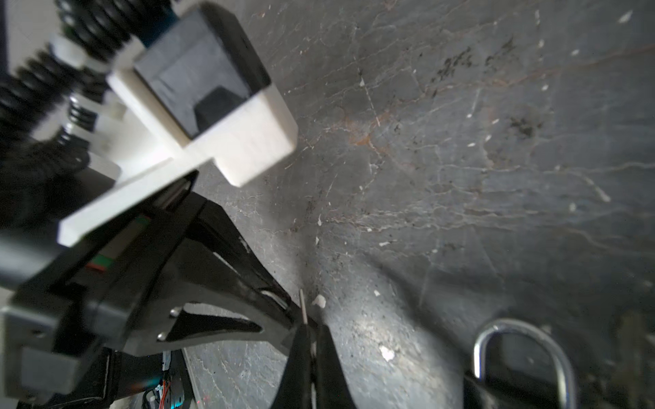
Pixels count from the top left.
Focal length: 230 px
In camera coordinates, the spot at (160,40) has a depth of 2.4 inches.
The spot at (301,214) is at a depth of 7.2 inches.
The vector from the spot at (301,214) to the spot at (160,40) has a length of 5.3 inches.
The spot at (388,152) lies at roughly 5.3 inches from the camera.
